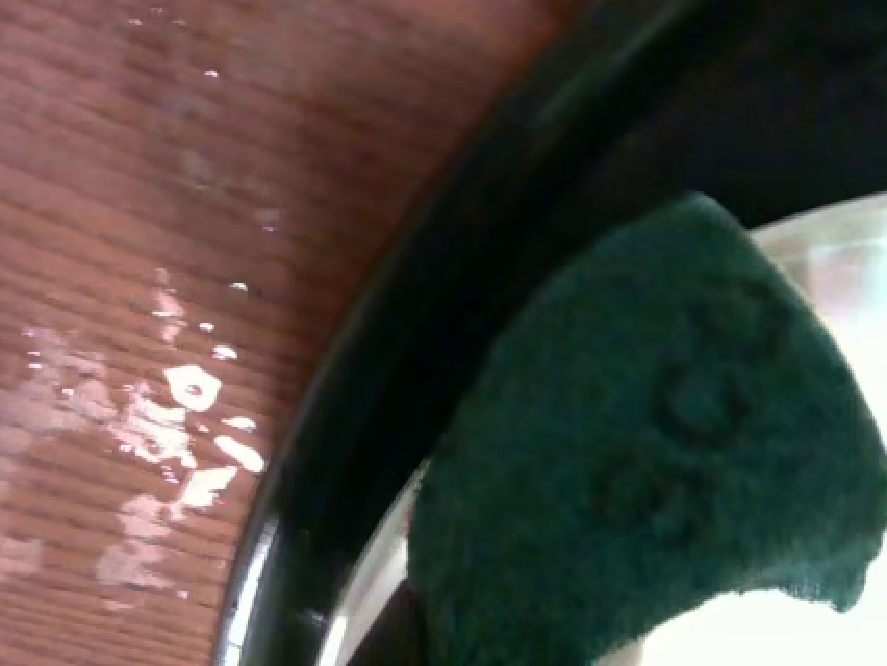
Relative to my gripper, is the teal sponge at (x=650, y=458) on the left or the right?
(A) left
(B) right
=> B
